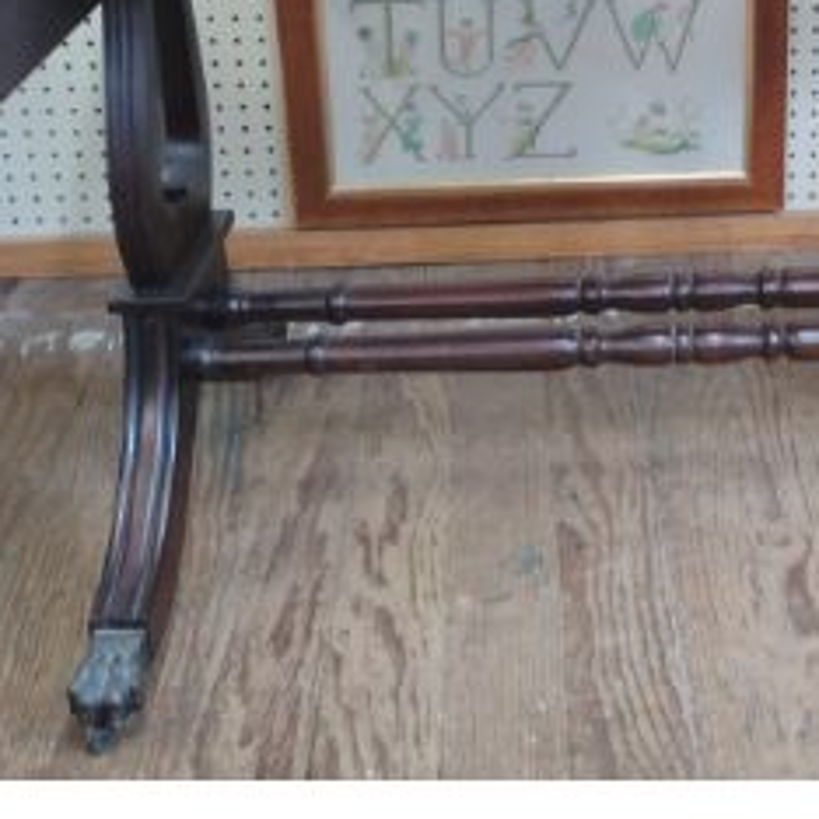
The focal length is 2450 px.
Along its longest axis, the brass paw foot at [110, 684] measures 0.08 metres.
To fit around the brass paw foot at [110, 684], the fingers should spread 0.04 metres.
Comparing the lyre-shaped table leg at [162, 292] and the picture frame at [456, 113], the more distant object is the picture frame.
